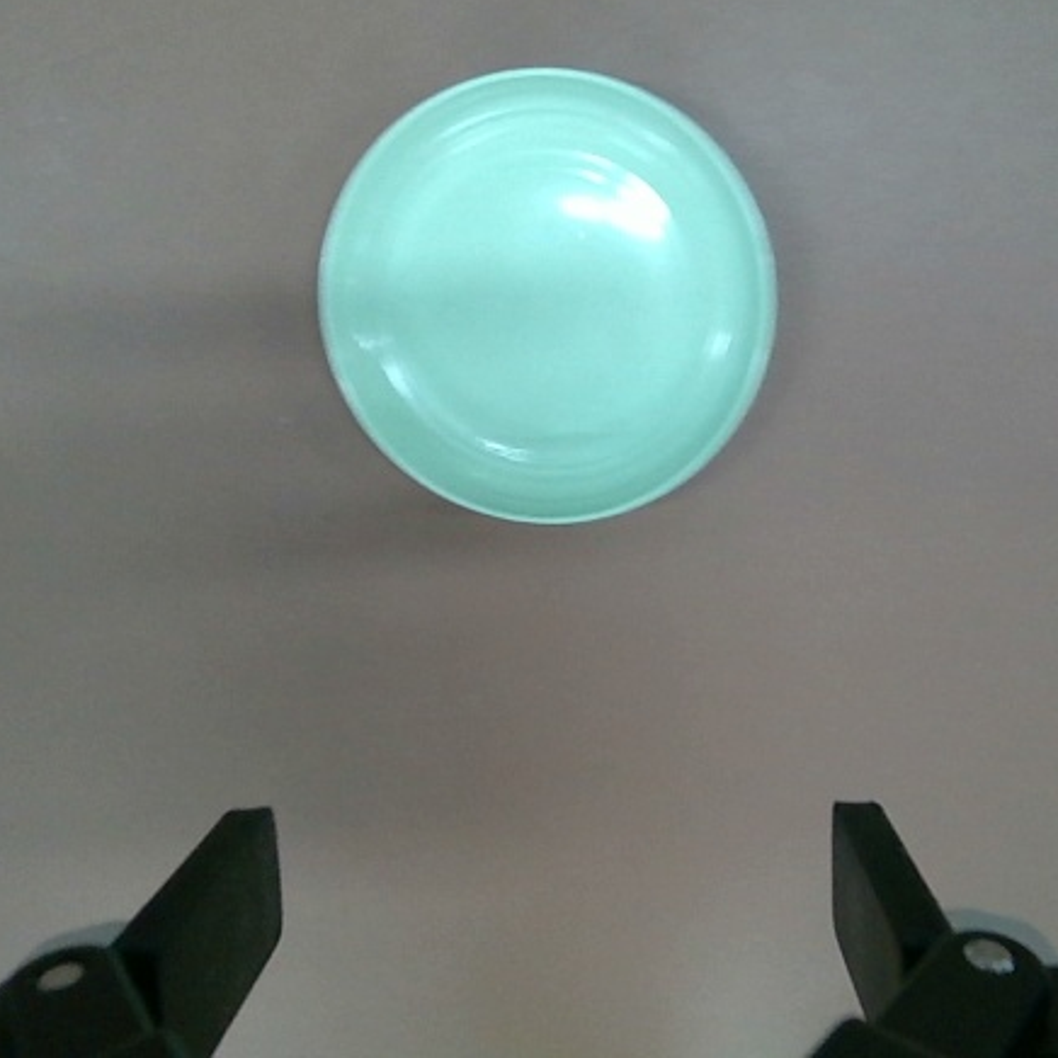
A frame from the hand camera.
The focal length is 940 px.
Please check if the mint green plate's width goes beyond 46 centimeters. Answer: No
